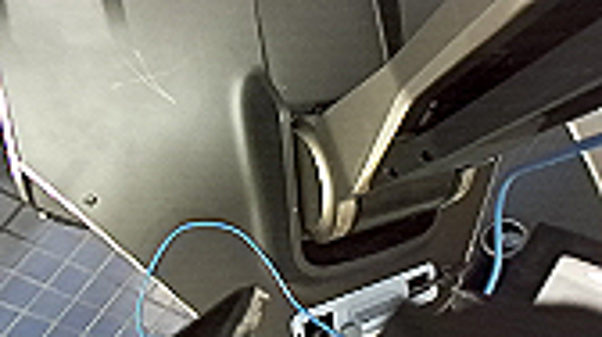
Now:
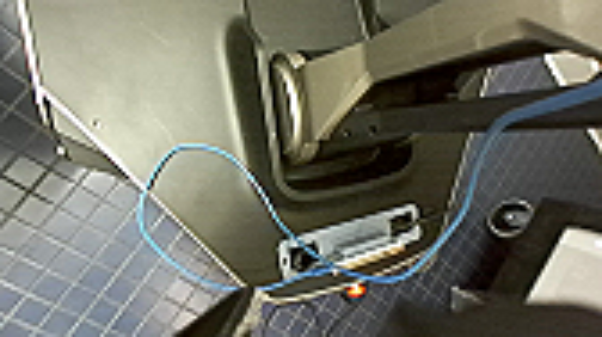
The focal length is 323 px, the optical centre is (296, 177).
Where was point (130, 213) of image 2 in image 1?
hidden
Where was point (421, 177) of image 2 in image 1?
[440, 235]
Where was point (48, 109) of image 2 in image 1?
[27, 184]
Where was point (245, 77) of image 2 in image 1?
[264, 139]
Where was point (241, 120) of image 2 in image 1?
[257, 188]
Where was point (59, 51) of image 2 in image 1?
[41, 118]
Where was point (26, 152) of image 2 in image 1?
out of view
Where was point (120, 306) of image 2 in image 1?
out of view
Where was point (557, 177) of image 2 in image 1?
[548, 194]
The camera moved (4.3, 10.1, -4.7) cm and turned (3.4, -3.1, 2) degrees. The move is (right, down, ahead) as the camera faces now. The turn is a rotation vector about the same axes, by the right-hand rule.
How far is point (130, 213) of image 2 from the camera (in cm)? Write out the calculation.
Same point in image 1: hidden, so can't triangulate
Depth ~ 63.5 cm
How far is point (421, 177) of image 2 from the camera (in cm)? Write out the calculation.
Same point in image 1: (440, 235)
Lens distortion: small
With the camera's turn undone = (440, 235) rotated by (-3.4, 3.1, -2) degrees = (466, 251)
Parallax in y = 251 - 177 = 74 px
Pixels from centre = 251 - 177 = 74 px
Depth = (focal length * move down - pixels from centre * move ahead) / parallax = (323 * 10.1 - 74 * (-4.7)) / 74 = (3262.3 - (-347.8)) / 74 = 3610.1 / 74 = 48.8 cm
